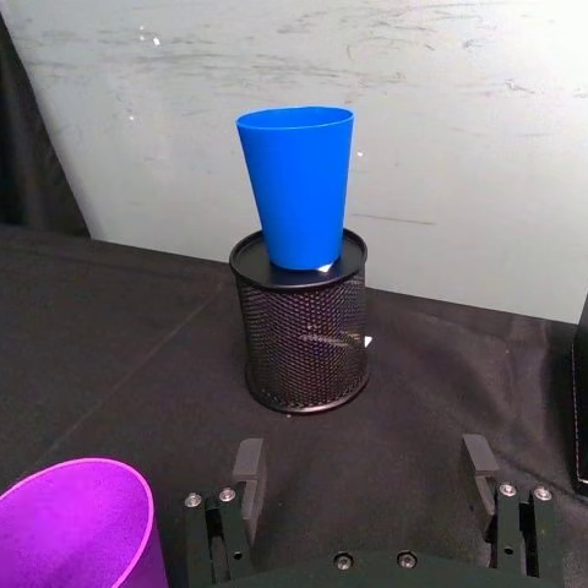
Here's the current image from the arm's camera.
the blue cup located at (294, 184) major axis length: 4 in
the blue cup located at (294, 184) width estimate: 2 in
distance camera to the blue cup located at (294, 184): 10 in
